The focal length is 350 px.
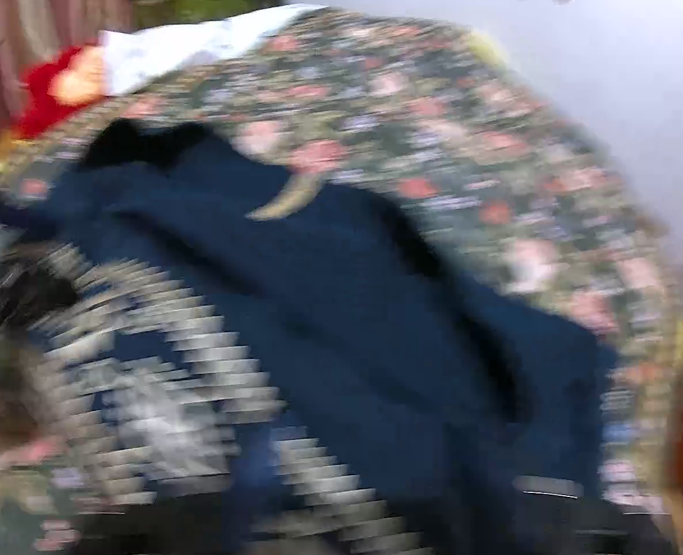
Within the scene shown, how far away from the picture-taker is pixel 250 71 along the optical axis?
44.4cm

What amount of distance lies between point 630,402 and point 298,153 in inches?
14.06

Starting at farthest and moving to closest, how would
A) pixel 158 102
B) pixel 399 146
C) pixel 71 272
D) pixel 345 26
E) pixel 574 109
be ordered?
1. pixel 574 109
2. pixel 345 26
3. pixel 158 102
4. pixel 399 146
5. pixel 71 272

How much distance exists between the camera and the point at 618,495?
0.133m

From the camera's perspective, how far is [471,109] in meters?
0.471

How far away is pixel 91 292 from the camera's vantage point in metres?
0.150

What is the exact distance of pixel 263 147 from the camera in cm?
31.0

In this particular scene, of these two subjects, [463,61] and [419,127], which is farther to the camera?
[463,61]

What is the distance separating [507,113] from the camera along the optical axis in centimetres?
46.6

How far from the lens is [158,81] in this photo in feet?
1.409

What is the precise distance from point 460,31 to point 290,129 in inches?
20.57

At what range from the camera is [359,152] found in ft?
0.933

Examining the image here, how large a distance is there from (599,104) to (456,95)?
93.1 centimetres

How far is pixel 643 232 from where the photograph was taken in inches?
13.36

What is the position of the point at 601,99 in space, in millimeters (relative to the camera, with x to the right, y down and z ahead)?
(903, -690, 898)

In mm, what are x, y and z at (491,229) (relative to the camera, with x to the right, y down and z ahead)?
(112, -39, 250)

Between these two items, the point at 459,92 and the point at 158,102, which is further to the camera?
the point at 459,92

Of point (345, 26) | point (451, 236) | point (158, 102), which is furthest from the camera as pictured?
point (345, 26)

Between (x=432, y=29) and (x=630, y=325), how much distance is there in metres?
0.596

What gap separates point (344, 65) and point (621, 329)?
49.8 centimetres

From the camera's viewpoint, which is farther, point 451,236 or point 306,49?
point 306,49

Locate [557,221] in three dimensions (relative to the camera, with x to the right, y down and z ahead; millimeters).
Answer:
(194, -57, 277)

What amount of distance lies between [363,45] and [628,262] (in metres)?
0.506
